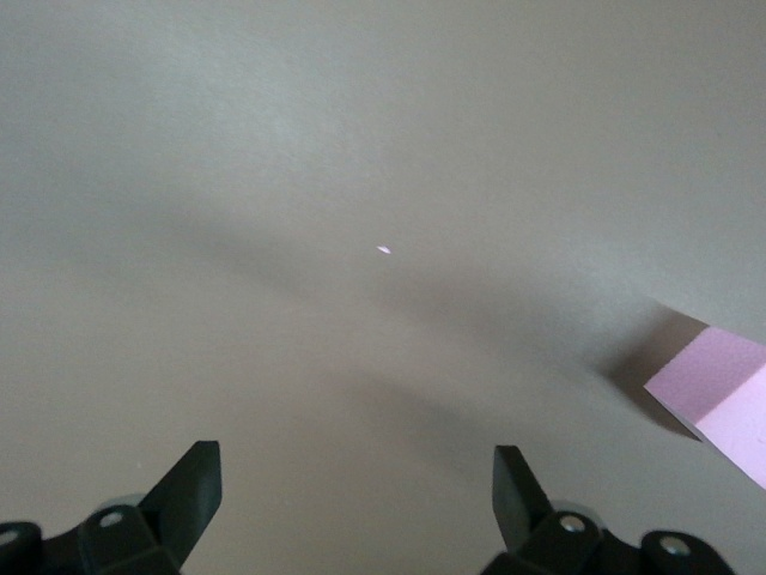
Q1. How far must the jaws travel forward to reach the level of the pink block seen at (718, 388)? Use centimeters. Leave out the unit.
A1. 10.3

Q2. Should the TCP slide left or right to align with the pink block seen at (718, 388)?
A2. right

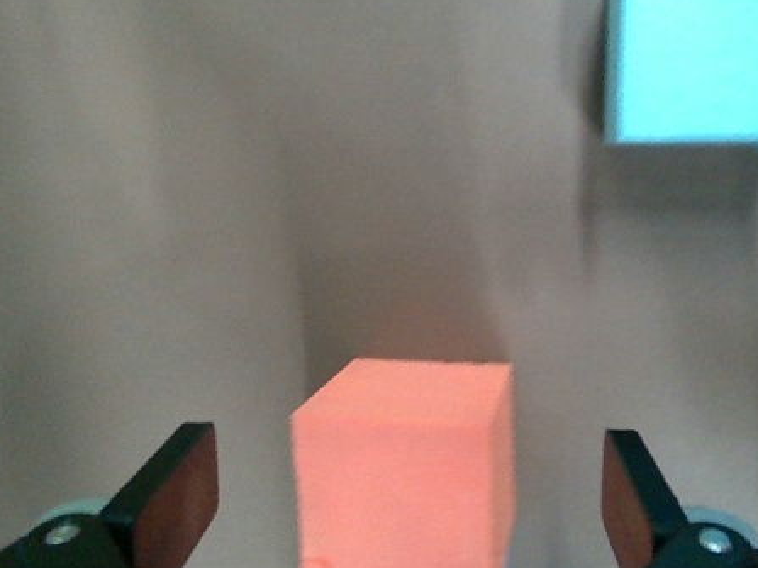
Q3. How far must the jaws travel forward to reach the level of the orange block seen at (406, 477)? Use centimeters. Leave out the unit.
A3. 3.1

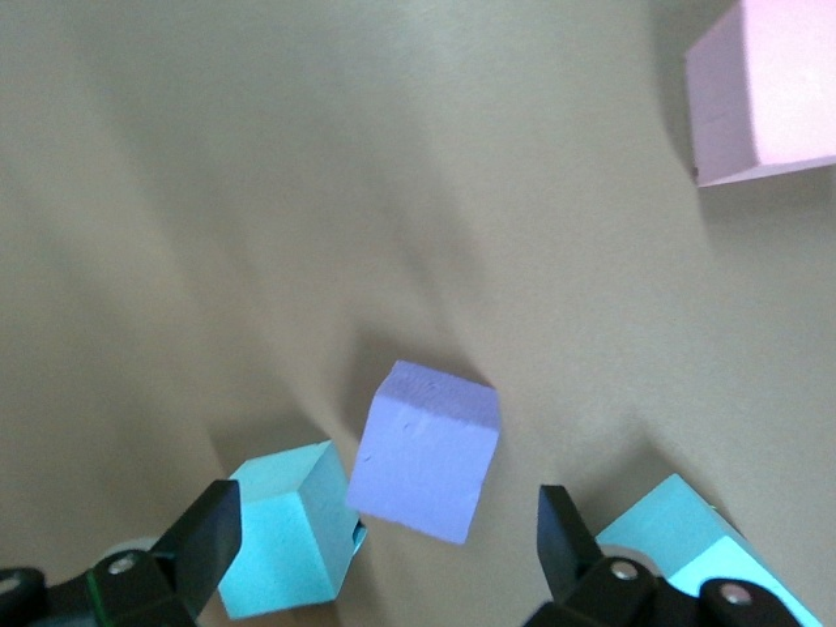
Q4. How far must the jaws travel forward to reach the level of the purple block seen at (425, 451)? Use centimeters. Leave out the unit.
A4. 6.4

